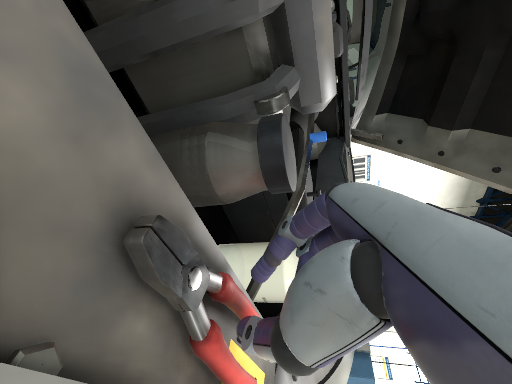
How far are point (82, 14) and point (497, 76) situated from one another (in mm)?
1015

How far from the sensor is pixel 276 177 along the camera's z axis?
18.6 cm

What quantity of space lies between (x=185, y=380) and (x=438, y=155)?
3.543 ft

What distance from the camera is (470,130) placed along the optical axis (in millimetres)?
797

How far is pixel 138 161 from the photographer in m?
0.106

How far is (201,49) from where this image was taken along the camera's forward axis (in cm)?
26.4

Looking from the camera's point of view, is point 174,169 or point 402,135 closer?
point 174,169

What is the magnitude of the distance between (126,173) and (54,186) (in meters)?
0.028

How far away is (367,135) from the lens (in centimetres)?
109.0

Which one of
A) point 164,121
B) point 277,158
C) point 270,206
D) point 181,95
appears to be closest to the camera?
point 277,158

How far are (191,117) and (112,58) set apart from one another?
0.310 feet

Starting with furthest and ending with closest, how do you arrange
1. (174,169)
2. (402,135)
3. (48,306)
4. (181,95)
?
(402,135), (181,95), (174,169), (48,306)

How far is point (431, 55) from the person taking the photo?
0.804 metres

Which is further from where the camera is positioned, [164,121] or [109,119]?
[164,121]

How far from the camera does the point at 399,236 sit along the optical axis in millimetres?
68

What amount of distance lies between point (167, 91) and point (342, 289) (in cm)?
31.5

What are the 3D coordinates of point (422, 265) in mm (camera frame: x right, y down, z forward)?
(41, 18, 57)

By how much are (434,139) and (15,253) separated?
3.658 feet

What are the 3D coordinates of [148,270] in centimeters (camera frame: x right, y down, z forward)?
(-4.2, 3.1, 9.1)

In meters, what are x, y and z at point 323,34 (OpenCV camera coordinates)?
(0.086, -0.200, 0.294)

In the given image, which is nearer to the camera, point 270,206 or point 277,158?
point 277,158

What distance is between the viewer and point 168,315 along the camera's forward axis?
114mm

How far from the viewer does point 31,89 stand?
0.069 m
